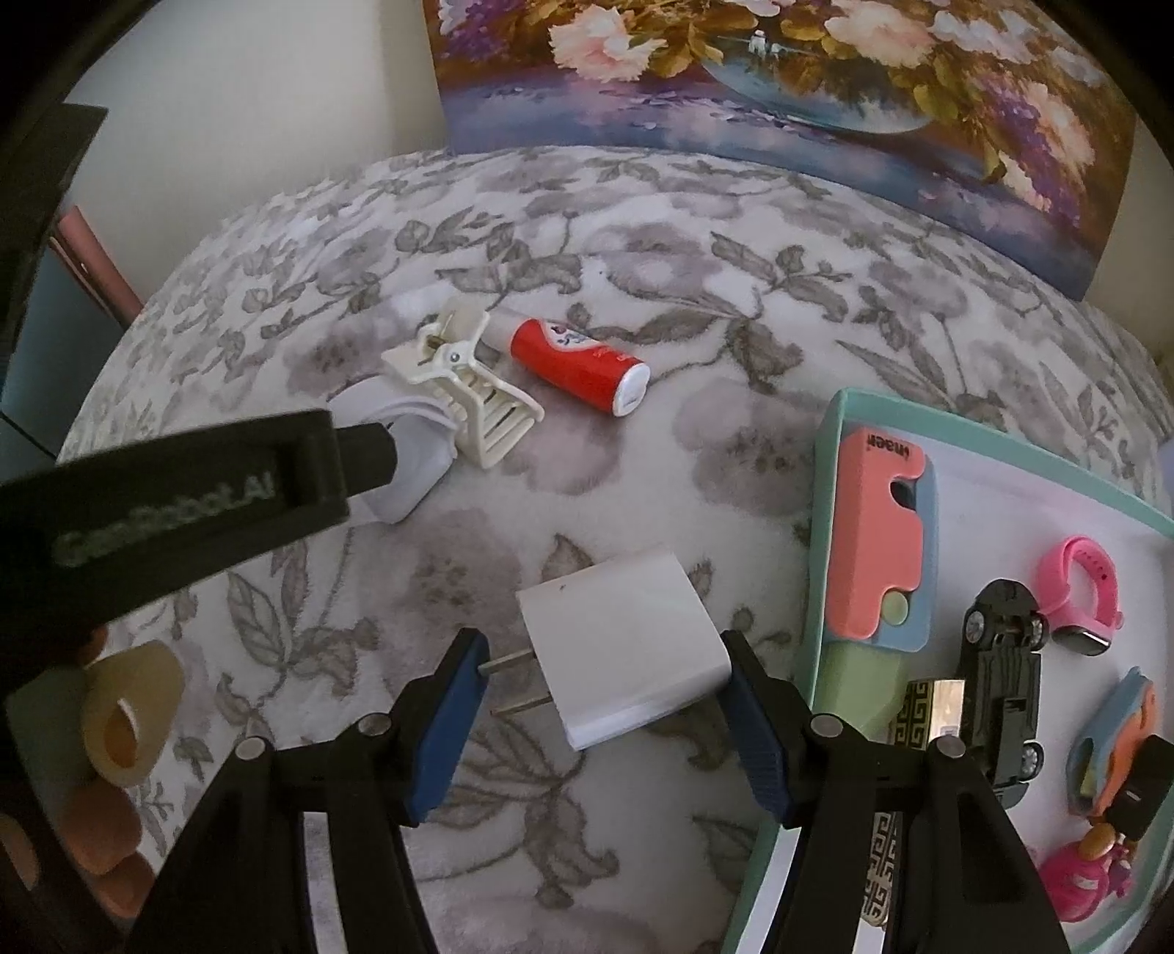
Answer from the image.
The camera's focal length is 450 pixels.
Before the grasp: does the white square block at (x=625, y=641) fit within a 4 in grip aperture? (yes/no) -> yes
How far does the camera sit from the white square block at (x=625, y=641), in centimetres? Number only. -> 10.3
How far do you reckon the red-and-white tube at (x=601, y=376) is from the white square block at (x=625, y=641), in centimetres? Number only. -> 9.1
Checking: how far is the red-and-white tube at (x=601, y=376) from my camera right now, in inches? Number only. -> 5.9
